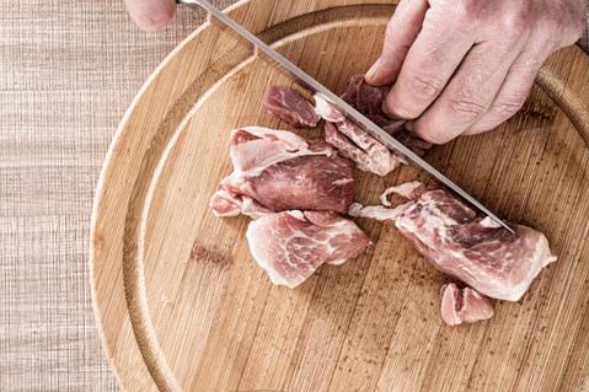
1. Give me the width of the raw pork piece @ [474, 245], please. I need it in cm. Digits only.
3.6
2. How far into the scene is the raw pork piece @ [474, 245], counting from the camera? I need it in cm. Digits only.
75.1
